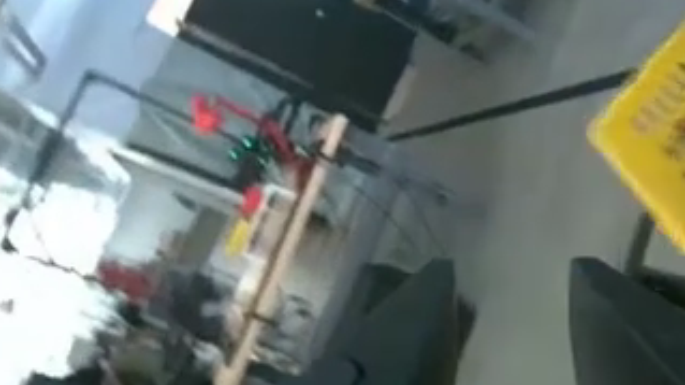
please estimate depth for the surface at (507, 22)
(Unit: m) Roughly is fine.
3.2

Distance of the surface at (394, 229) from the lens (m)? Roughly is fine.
3.4

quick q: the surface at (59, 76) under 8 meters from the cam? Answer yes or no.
yes

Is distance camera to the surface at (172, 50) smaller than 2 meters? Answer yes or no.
no

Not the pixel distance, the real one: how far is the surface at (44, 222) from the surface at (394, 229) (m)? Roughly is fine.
1.6

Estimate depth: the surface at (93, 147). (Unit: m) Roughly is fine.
3.5

